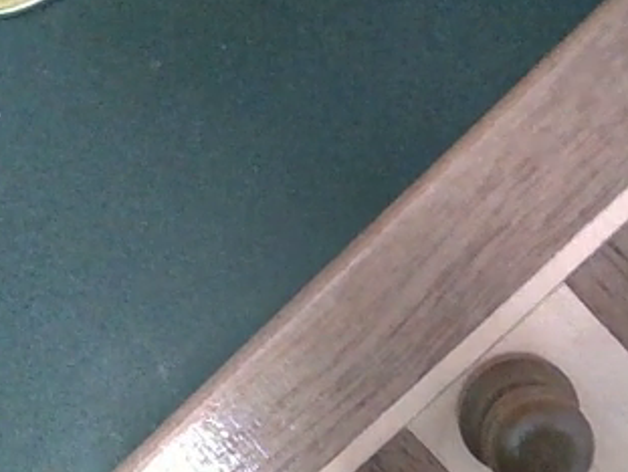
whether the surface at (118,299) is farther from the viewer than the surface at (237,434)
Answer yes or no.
yes
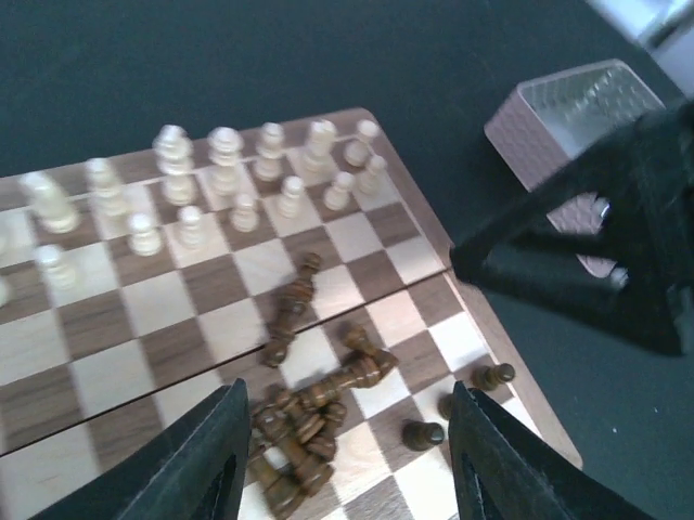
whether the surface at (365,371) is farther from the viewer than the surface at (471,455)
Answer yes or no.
yes
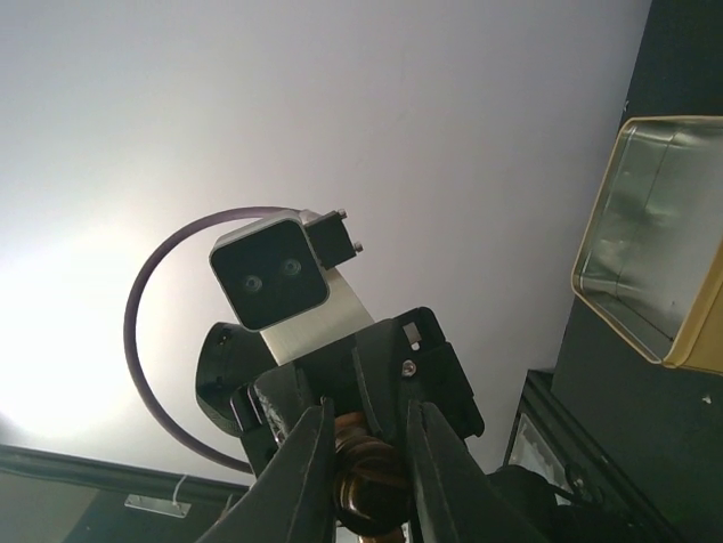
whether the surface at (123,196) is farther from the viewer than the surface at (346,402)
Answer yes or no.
yes
